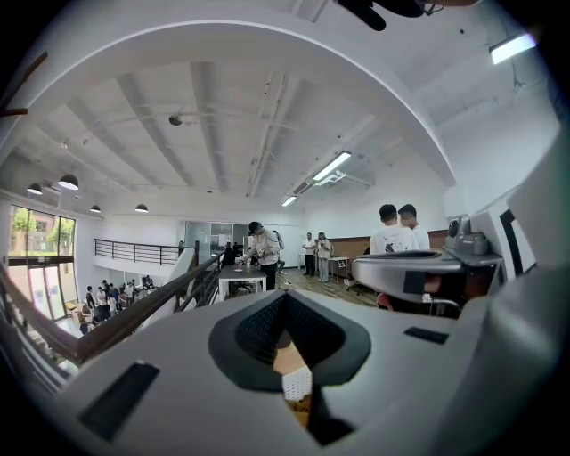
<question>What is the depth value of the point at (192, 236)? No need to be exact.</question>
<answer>18 feet.</answer>
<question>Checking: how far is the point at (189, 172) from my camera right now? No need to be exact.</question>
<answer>Maybe 13 feet.</answer>
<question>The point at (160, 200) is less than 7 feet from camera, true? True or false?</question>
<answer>False.</answer>
